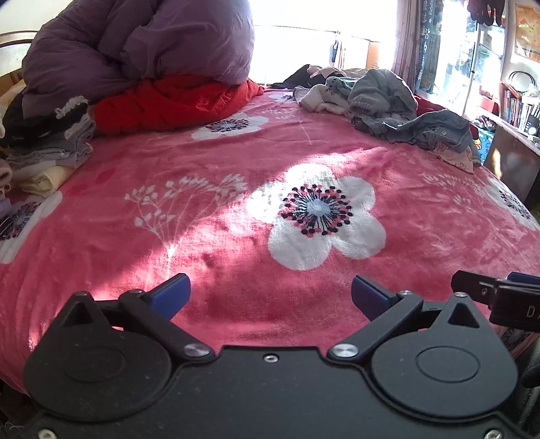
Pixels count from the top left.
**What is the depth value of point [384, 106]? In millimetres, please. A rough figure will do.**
689 mm

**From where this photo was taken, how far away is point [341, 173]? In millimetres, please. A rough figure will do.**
462 mm

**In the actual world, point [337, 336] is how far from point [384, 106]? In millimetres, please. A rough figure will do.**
723 mm

